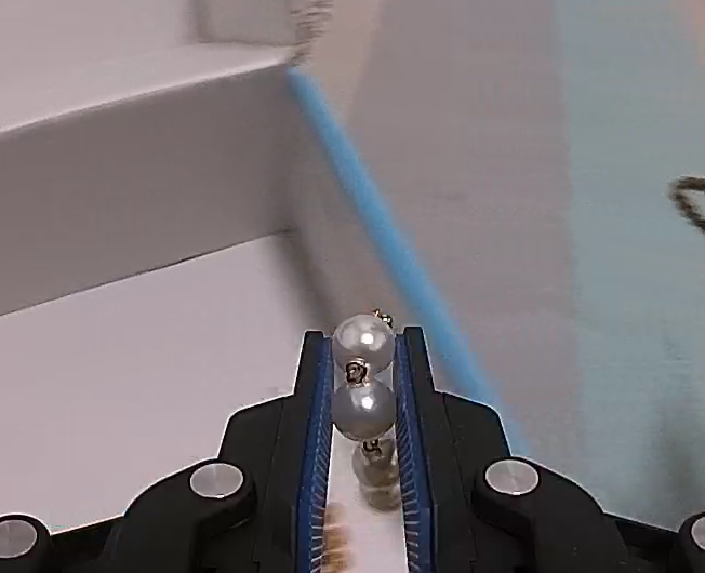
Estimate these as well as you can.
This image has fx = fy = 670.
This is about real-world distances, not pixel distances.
A straight line from point 178,277 to point 146,176 would be 7.2 centimeters long.
From the camera's viewpoint, the farther of point 652,208 and point 146,176 is point 652,208.
Measured from the camera, point 178,277 is 34.4 centimeters away.
The camera sees point 182,289 at a depth of 34.1 centimeters.
